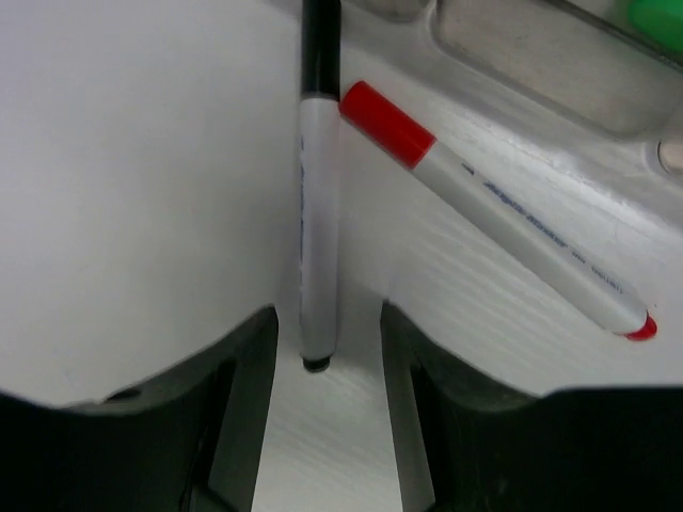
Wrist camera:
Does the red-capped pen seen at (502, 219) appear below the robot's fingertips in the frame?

no

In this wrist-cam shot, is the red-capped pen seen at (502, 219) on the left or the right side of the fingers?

right

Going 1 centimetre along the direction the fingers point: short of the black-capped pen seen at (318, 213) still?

yes

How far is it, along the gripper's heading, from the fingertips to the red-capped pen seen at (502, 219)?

0.015 metres

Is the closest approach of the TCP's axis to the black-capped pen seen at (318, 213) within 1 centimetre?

no

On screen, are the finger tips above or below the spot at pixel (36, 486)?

above

